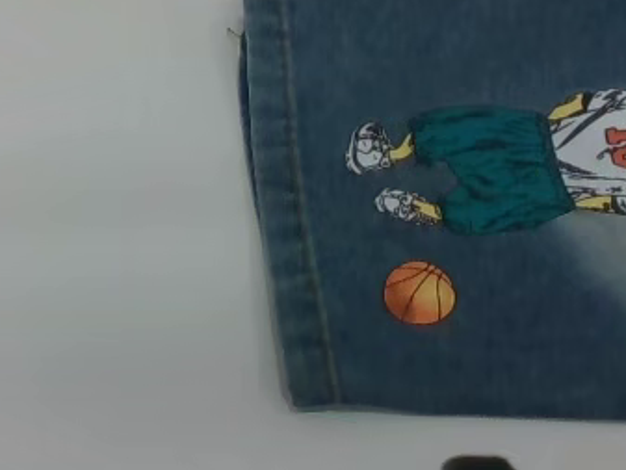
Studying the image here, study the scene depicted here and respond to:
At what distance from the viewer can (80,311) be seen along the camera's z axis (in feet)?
1.375

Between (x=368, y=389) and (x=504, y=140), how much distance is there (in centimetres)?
11.7

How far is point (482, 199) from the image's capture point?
17.29 inches

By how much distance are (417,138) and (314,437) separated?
12.8 cm

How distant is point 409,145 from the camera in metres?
0.450

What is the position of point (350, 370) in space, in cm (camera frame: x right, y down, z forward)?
(1.3, 4.9, 40.5)

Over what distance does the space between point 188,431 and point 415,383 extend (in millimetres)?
82

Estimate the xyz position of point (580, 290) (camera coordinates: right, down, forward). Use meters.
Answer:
(0.097, 0.020, 0.420)

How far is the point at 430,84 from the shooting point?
1.516 feet

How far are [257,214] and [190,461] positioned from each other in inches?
4.01

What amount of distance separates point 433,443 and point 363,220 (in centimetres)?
8.8

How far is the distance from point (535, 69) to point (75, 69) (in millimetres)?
187

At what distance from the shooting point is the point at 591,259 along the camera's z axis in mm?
426

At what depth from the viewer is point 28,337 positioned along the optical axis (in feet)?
1.355

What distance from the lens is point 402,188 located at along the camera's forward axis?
1.443 feet

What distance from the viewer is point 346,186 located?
44.0 centimetres

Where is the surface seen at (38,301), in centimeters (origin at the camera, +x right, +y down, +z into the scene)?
(-10.3, 2.5, 42.0)

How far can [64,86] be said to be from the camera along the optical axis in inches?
18.34
